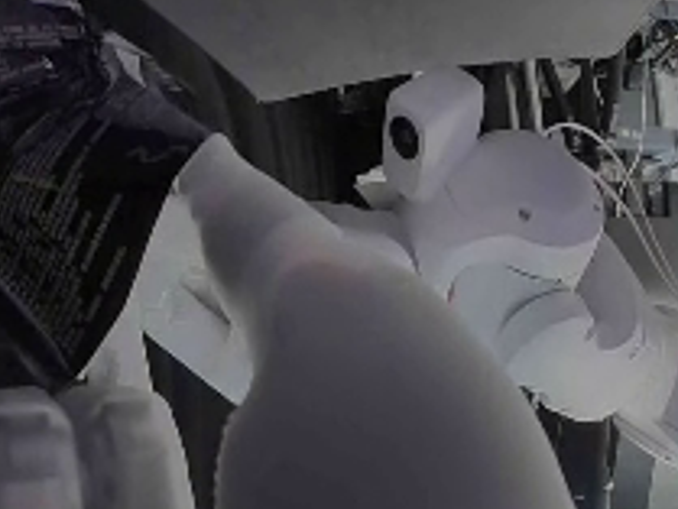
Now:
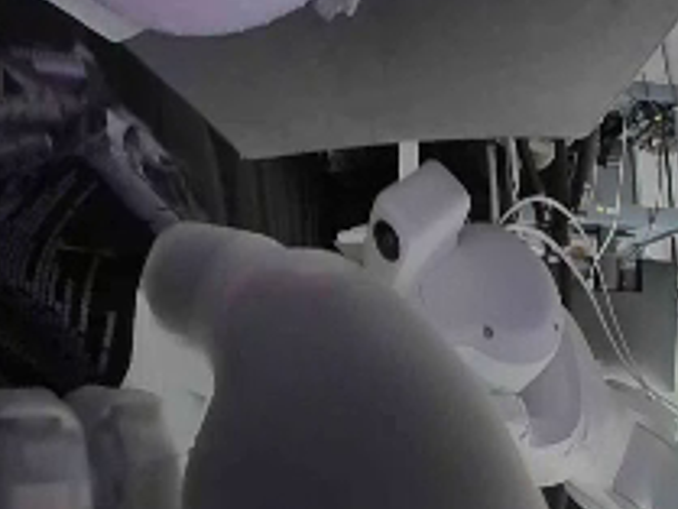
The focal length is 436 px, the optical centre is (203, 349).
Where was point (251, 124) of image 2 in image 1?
[264, 61]
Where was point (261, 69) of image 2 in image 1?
[275, 1]
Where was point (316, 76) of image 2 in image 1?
[333, 4]
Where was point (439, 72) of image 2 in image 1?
out of view
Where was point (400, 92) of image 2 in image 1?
[421, 17]
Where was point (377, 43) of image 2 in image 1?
out of view
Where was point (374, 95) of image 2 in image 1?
[395, 22]
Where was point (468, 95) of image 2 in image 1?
[493, 17]
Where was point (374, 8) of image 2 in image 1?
out of view
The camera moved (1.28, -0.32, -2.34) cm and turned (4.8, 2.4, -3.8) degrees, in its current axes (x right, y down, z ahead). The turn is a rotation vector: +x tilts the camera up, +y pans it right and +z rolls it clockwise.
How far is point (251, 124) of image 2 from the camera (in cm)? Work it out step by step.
Same point in image 1: (264, 61)
Lens distortion: too large to triangulate
Depth ~ 61.6 cm
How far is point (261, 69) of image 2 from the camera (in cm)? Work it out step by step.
Same point in image 1: (275, 1)
Lens distortion: too large to triangulate
Depth ~ 47.6 cm
